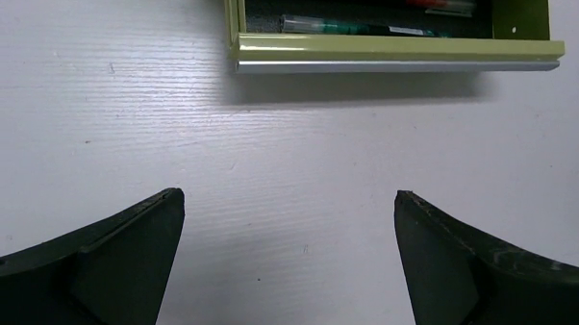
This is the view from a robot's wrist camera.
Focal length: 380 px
(1) Does the drawer at (514, 41) lie on the left-hand or right-hand side of the gripper?
Solution: right
(2) Quick check: fingertips to the drawer at (514, 41), along the approach axis, how far?
Solution: approx. 5.7 inches
